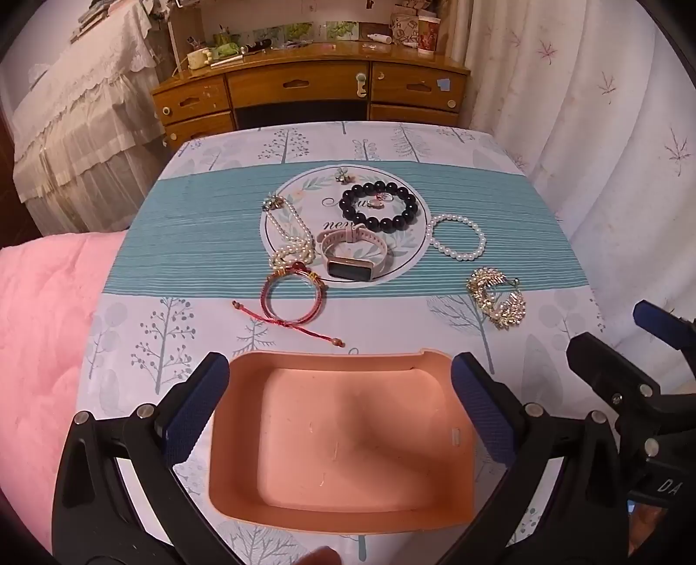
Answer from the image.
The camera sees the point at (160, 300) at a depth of 25 centimeters.
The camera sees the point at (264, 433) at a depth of 18 centimeters.
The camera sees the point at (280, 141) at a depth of 43 centimeters.
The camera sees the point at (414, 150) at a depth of 41 centimeters.
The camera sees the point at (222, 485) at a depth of 13 centimeters.
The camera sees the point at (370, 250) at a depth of 29 centimeters.
